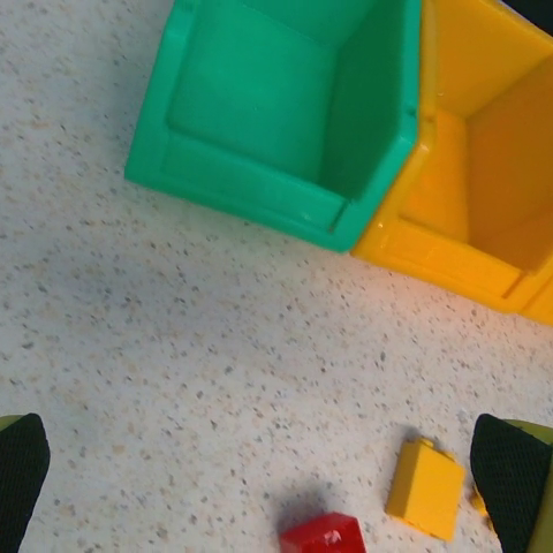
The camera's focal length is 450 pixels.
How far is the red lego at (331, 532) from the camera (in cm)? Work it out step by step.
True size: about 3.4 cm
Opposite edges: (285, 532), (360, 532)
Size in pixels = 360 - 285 = 75 px
Depth = focal length * true size / size in pixels = 450 * 3.4 / 75 = 20.4 cm
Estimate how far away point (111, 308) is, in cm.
21.1
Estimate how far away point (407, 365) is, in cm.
26.5
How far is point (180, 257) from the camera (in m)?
0.232
